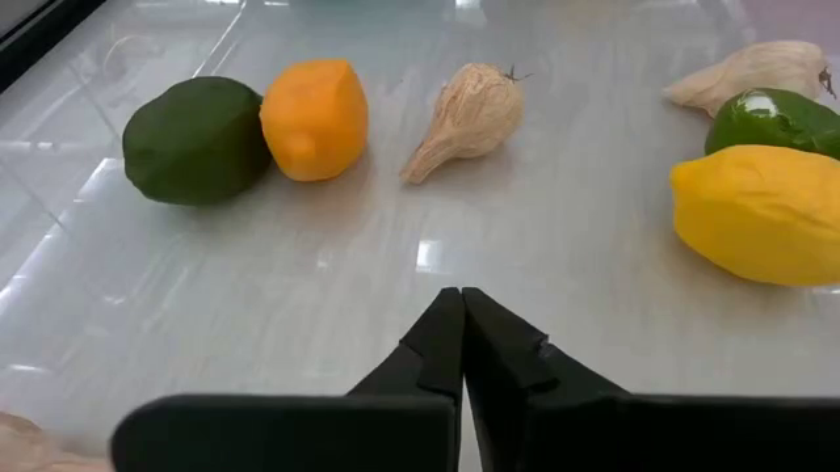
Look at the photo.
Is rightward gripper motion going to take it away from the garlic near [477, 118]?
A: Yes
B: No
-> B
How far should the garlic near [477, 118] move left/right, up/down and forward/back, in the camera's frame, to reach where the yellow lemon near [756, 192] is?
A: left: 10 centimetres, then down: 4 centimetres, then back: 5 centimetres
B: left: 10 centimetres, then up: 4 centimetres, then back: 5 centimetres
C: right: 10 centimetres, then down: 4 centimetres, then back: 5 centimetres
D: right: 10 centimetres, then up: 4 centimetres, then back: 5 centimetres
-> C
